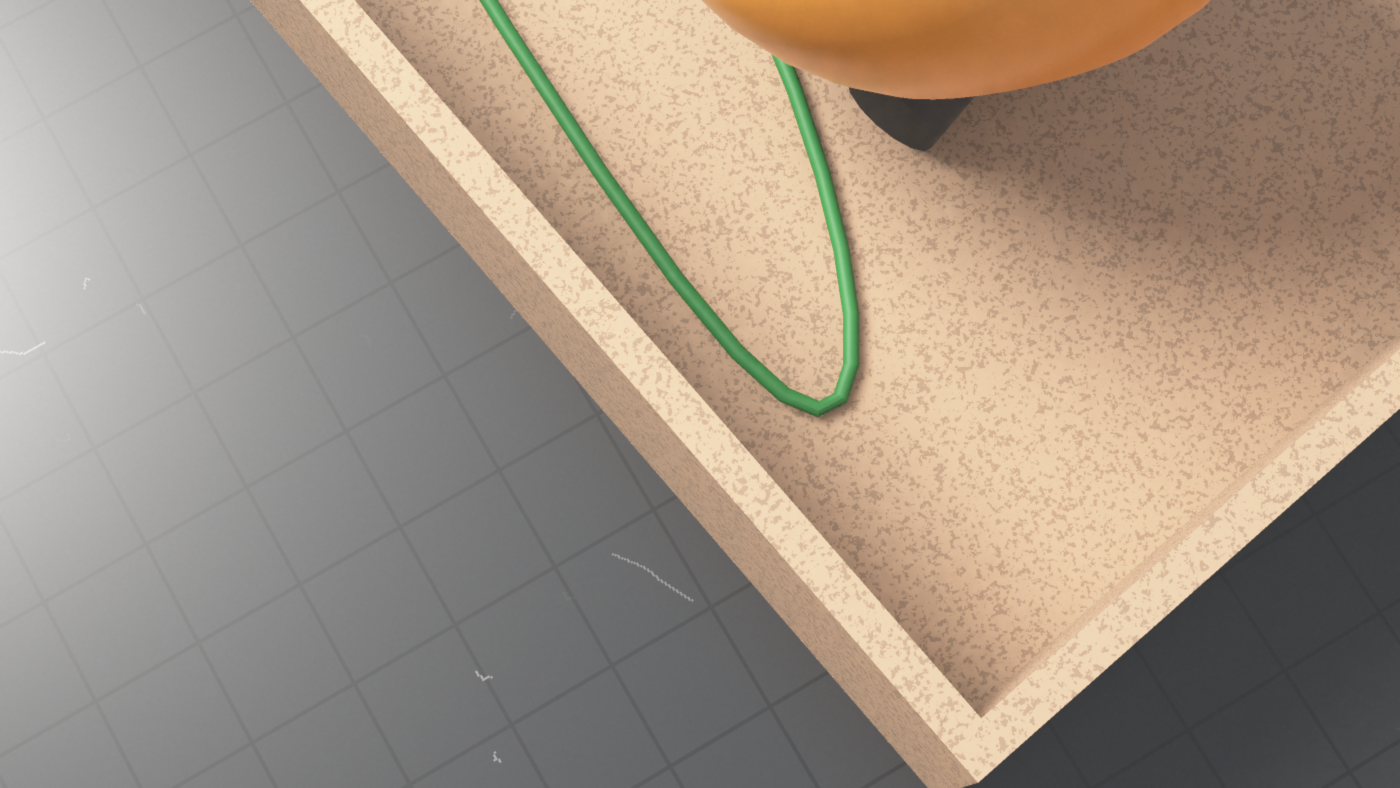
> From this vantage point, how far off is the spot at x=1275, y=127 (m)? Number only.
0.495
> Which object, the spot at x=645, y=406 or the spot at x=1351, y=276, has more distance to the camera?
spot at x=1351, y=276
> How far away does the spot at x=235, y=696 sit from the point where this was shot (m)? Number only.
0.469
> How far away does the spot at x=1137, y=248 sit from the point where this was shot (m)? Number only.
0.488
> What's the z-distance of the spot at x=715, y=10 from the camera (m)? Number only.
0.417
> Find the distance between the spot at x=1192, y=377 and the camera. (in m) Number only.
0.481
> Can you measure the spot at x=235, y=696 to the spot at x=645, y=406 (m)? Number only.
0.126
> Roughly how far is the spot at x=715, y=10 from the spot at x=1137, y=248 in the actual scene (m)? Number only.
0.129
